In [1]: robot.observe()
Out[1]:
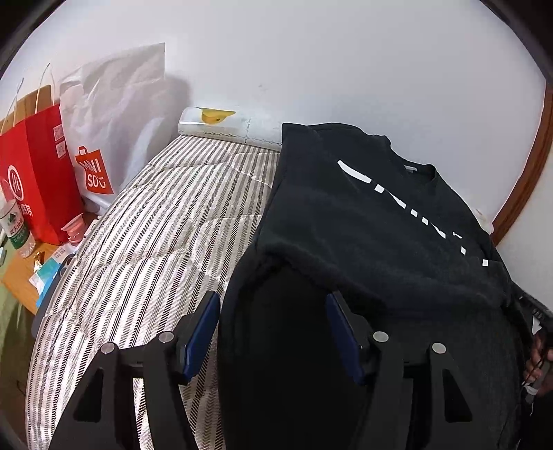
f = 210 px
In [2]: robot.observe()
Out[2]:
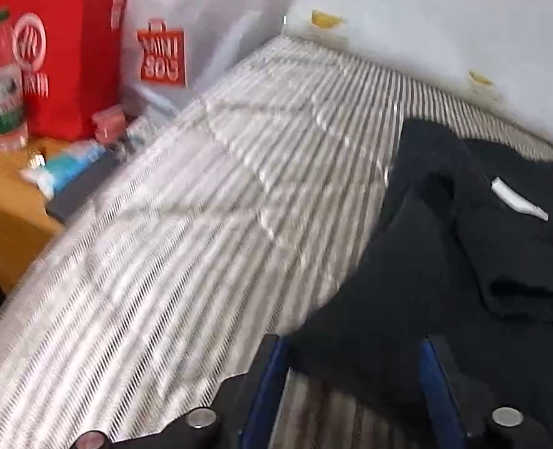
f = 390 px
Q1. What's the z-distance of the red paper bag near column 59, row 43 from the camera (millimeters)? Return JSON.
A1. {"value_mm": 433}

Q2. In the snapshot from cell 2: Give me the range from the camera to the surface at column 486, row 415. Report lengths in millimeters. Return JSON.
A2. {"value_mm": 65}

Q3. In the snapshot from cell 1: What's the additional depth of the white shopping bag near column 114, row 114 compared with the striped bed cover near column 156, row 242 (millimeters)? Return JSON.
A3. {"value_mm": 64}

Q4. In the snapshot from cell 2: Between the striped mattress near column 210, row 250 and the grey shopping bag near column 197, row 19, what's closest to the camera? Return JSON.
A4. {"value": "striped mattress"}

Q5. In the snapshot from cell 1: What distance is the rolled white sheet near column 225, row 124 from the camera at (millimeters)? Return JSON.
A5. {"value_mm": 292}

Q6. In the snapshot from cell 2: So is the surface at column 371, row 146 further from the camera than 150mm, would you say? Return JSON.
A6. {"value": true}

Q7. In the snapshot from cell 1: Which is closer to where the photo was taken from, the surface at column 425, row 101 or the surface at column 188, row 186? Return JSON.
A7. {"value": "surface at column 188, row 186"}

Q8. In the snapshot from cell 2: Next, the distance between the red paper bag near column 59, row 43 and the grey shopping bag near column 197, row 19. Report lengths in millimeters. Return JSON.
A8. {"value_mm": 202}

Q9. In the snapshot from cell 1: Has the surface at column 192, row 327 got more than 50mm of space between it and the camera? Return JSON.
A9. {"value": true}

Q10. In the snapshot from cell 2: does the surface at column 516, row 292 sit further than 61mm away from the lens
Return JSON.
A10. {"value": true}

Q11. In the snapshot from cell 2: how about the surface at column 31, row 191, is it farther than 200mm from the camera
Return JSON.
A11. {"value": true}

